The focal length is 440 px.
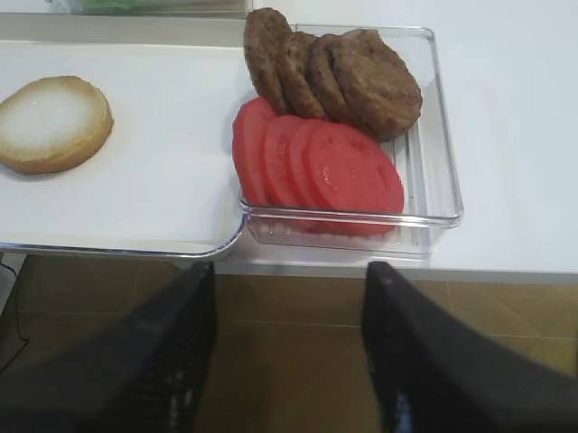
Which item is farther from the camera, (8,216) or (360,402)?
(360,402)

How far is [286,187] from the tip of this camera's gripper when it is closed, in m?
0.155

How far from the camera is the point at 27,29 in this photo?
432 mm

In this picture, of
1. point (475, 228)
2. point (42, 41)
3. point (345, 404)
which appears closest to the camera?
point (475, 228)

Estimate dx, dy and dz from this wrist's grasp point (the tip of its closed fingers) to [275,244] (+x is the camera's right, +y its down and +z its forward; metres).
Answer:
(-0.010, 0.003, 0.175)

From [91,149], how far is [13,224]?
0.248 feet

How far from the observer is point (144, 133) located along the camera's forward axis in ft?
1.180

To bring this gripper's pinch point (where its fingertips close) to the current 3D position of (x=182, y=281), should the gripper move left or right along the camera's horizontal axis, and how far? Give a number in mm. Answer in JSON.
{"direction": "left", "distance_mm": 25}

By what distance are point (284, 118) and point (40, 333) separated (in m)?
1.099

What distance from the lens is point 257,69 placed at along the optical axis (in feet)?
0.978

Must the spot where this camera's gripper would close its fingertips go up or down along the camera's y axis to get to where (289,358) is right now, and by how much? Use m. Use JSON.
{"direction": "down", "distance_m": 0.356}

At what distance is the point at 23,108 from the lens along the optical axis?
35.4 cm

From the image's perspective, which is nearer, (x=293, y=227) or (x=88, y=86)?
(x=293, y=227)

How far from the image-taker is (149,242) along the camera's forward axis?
29.9cm

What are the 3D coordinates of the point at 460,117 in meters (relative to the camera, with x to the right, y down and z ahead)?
(0.140, -0.071, 0.368)

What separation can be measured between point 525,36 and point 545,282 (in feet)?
0.857

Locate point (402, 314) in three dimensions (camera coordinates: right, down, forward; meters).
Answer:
(0.022, 0.022, 0.088)

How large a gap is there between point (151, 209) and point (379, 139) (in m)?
0.175

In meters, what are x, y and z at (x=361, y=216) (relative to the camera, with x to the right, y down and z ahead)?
(0.042, 0.008, 0.264)

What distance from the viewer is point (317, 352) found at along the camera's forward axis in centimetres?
108.9

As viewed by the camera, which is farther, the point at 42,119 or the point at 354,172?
the point at 42,119

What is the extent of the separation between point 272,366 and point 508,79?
2.884 feet

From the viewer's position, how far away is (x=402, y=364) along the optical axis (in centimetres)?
8.7

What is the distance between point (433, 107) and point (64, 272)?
115.0 centimetres

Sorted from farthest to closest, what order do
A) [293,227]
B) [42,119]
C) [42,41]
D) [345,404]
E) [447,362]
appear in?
[345,404], [42,41], [42,119], [293,227], [447,362]

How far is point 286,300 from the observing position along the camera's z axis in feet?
3.822

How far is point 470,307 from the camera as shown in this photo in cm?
114.2
